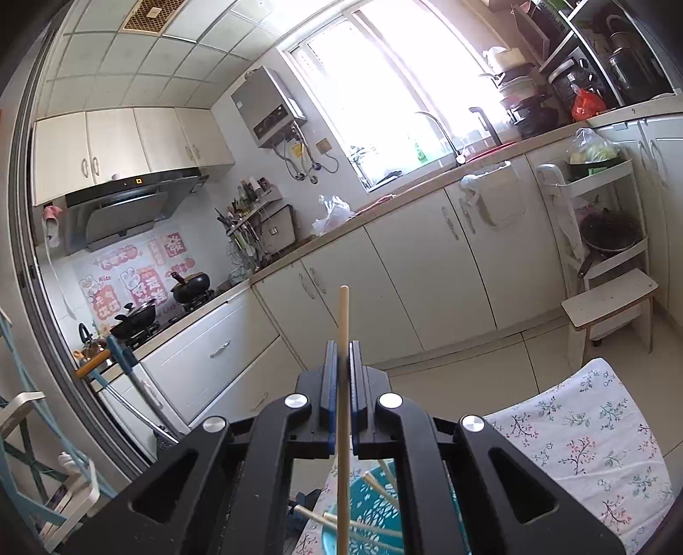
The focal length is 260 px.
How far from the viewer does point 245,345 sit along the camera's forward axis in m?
1.287

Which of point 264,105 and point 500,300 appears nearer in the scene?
point 500,300

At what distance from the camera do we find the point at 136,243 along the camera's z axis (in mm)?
1356

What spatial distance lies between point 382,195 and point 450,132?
589 mm

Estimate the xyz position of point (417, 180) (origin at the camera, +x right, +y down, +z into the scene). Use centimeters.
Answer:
(43.3, -61.1, 139.7)

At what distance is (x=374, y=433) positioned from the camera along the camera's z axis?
69mm

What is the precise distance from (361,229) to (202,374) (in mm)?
966

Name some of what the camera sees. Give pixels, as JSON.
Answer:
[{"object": "basket", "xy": [363, 512]}, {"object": "white step stool", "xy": [611, 299]}, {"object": "wooden chopstick", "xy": [342, 316]}]

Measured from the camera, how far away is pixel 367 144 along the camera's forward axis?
1.472 m

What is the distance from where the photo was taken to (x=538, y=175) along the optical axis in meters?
0.706

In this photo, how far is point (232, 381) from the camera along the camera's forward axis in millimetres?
1142

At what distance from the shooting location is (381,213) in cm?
104.1

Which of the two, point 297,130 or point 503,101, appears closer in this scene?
point 503,101

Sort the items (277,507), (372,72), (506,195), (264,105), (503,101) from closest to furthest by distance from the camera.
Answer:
1. (277,507)
2. (506,195)
3. (503,101)
4. (372,72)
5. (264,105)

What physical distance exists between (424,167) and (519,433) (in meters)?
1.448

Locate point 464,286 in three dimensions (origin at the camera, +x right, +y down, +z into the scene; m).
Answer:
(0.510, 0.002, 1.026)

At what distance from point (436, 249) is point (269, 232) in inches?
46.70

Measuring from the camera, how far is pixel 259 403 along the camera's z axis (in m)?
1.214
